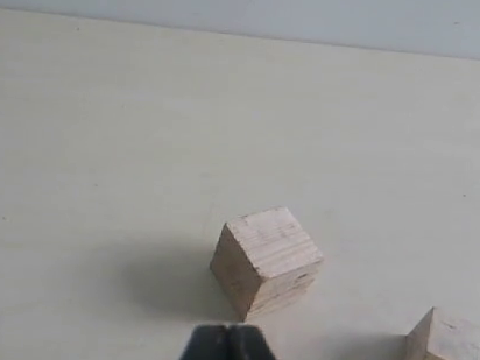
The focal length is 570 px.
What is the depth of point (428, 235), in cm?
47.7
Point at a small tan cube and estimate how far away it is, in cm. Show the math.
Position in the image: (266, 263)
Endpoints: (221, 285), (307, 234)
Size in pixels = √((307 − 221)² + (285 − 234)²) = 100 px
Actual size ≈ 6.6 cm
Depth = focal length × actual size ÷ size in pixels = 570 × 6.6 ÷ 100 = 37.6 cm
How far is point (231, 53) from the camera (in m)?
0.590
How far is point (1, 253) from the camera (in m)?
0.373
